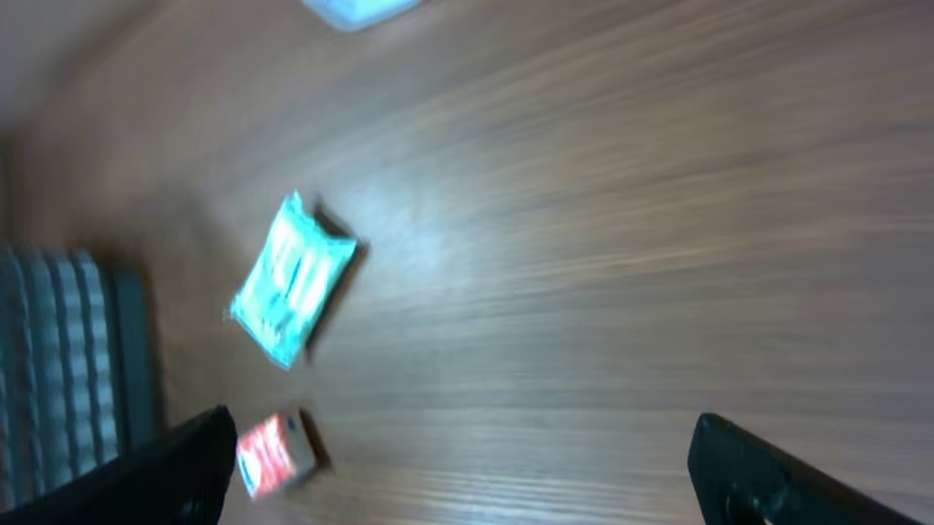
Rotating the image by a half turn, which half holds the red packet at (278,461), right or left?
right
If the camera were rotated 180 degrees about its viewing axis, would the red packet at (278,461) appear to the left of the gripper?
no
